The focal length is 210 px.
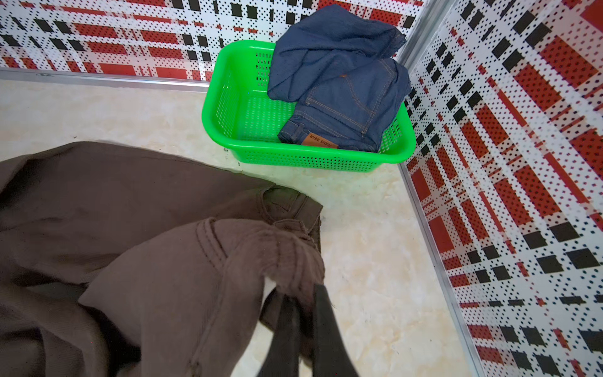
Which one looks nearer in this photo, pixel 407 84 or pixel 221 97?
pixel 221 97

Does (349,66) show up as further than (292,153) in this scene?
Yes

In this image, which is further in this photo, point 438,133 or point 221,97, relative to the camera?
point 438,133

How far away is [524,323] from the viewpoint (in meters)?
0.32

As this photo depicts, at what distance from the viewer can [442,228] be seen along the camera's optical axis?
45.5 centimetres

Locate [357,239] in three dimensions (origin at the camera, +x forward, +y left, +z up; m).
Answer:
(0.391, -0.100, -0.092)

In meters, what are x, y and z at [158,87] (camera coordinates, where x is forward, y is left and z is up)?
(0.511, 0.352, 0.222)

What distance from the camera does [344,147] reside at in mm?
448

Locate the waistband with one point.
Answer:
(287, 258)

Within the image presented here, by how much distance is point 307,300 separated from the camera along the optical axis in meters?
0.09

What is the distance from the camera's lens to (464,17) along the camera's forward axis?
395 millimetres

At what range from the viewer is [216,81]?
0.38 m

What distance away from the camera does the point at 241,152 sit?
1.232 ft

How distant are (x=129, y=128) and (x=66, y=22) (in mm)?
222

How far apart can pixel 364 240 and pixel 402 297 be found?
0.10 meters

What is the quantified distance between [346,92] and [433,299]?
0.41 meters

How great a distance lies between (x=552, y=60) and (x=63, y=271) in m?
0.69

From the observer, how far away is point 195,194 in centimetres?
36.5
